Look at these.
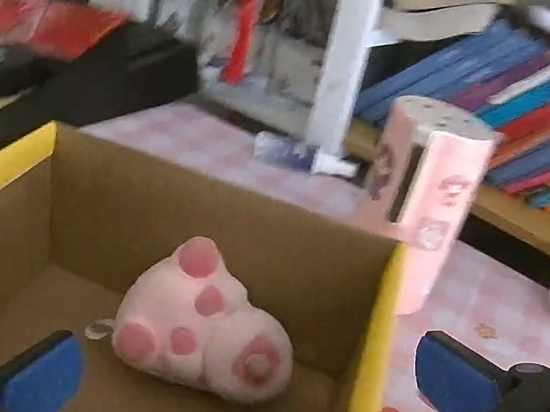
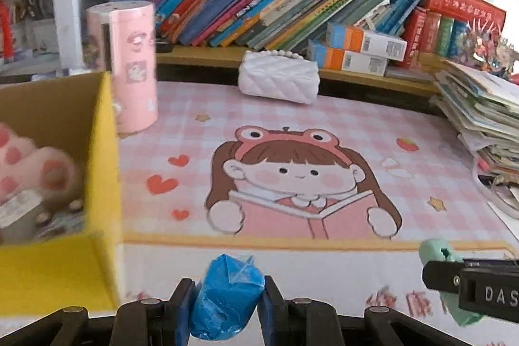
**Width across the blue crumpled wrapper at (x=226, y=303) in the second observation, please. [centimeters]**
approximately 2.1 centimeters

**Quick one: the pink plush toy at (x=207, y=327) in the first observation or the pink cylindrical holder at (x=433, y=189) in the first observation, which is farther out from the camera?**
the pink cylindrical holder

